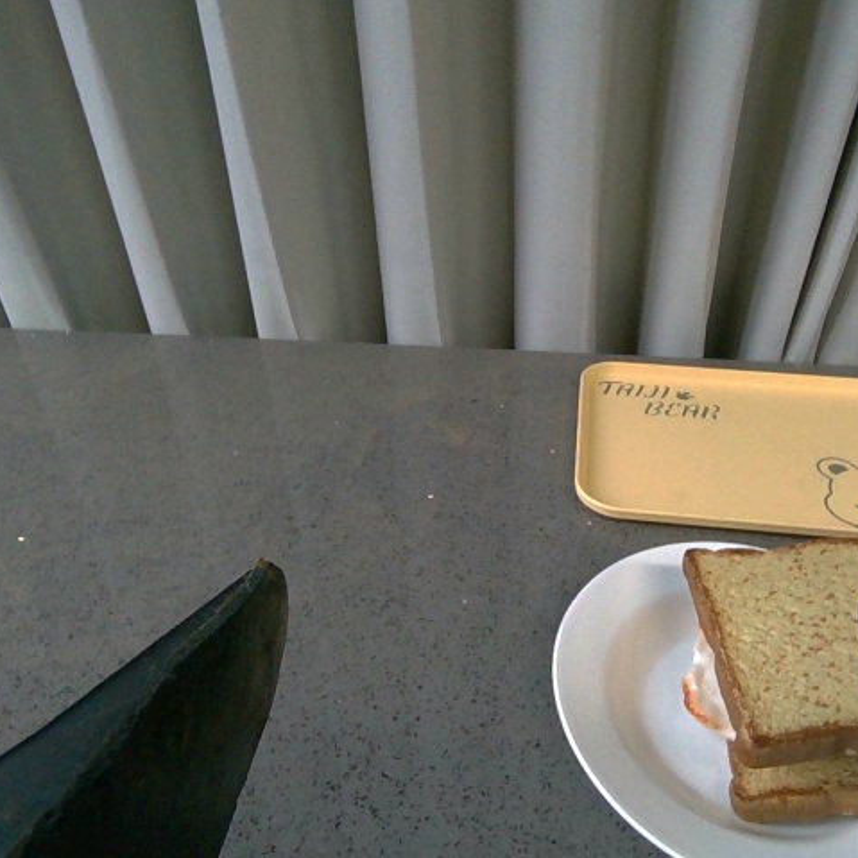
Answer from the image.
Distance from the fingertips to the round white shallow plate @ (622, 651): 11.7 inches.
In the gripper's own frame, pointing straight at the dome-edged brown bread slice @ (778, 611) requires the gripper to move down.
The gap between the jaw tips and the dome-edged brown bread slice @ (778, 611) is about 10.8 inches.
